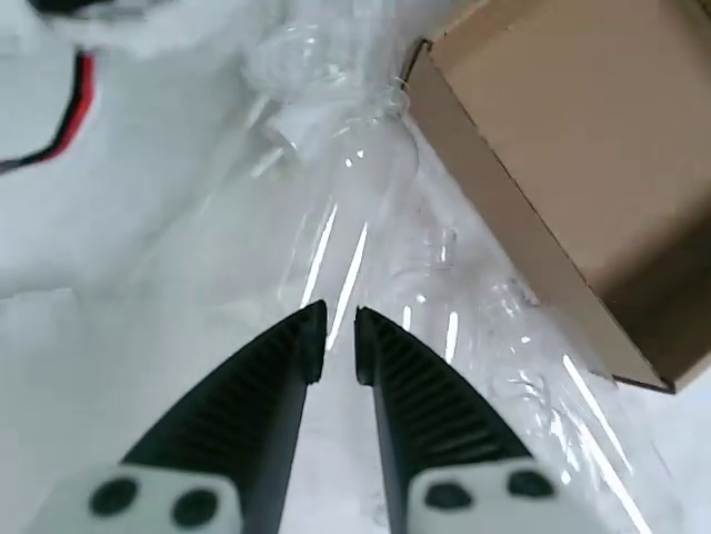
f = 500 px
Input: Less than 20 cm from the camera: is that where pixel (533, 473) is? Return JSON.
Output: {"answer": true}
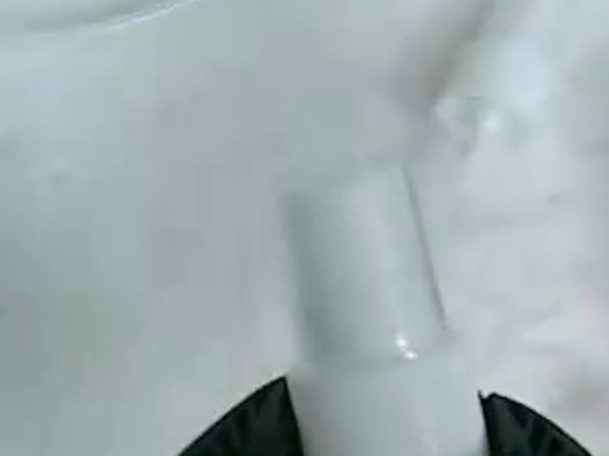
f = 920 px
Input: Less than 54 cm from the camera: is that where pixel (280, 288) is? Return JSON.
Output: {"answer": true}
